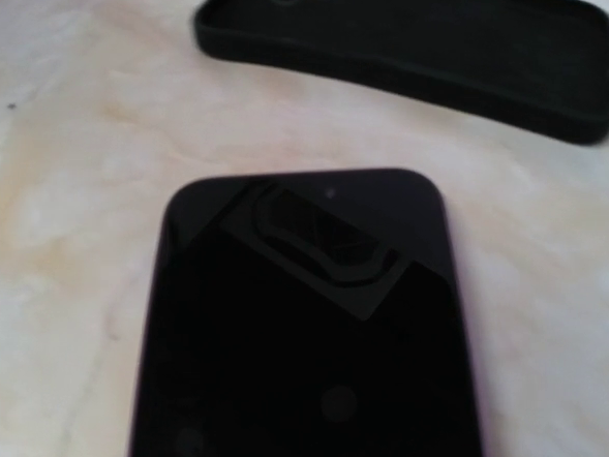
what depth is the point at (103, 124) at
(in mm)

166 millimeters

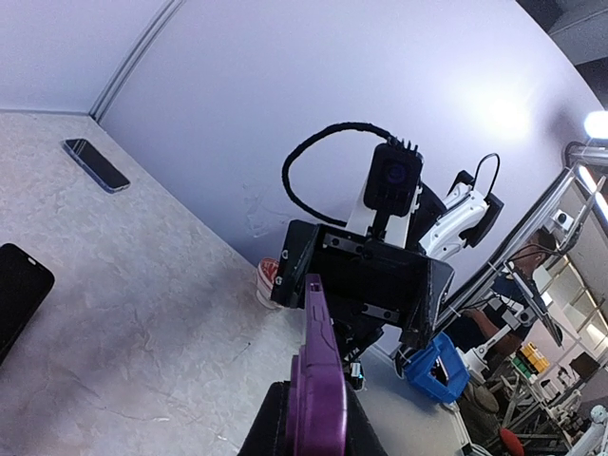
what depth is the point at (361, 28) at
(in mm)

654 millimeters

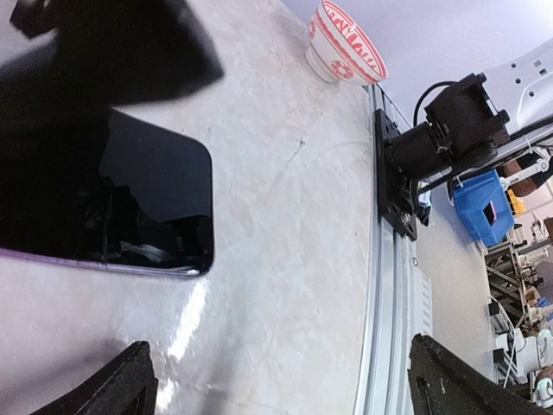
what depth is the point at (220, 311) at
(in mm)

133 millimeters

